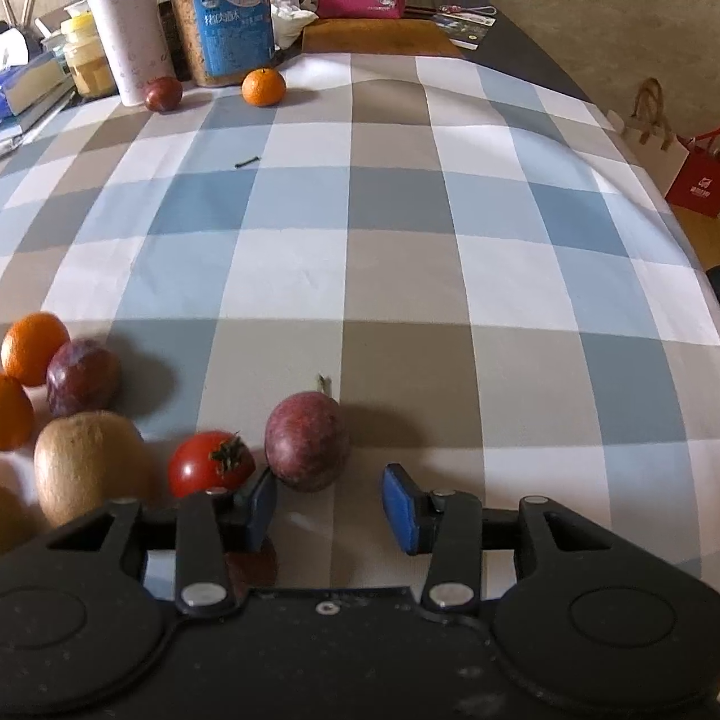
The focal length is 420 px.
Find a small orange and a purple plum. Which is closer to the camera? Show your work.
Small orange: at (264, 86), depth ~ 29.3 cm
Purple plum: at (307, 441), depth ~ 14.1 cm
Comparison: 14.1 < 29.3
Closer to the camera: purple plum
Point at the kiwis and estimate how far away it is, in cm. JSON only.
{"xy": [91, 463], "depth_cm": 13.2}
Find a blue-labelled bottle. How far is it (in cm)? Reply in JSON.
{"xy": [235, 40], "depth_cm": 29.3}
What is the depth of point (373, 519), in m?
0.162
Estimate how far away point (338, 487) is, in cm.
16.9
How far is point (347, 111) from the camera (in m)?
0.301
